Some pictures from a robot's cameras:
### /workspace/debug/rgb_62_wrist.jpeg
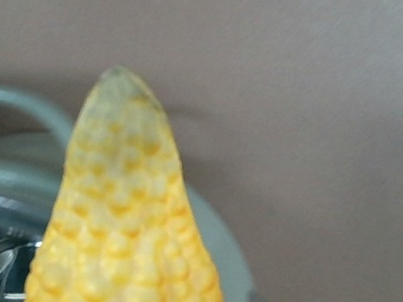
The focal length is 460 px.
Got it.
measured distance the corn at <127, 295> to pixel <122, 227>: 0.013 meters
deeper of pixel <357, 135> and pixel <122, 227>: pixel <357, 135>
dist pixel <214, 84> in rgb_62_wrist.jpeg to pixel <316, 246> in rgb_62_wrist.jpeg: 0.122 meters
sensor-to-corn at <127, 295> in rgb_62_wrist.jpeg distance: 0.086 meters
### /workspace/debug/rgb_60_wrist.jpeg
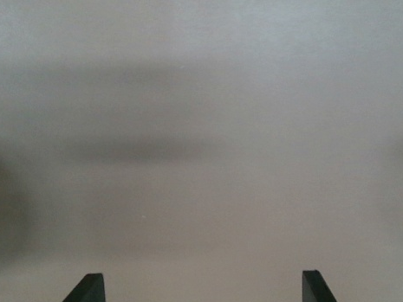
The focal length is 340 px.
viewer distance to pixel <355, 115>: 0.478 meters
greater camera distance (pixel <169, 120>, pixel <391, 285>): pixel <391, 285>
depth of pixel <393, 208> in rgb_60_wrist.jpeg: 0.522 meters
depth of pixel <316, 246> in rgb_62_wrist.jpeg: 0.294 meters
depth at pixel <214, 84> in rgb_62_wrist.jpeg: 0.279 meters
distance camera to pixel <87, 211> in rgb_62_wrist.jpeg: 0.090 meters
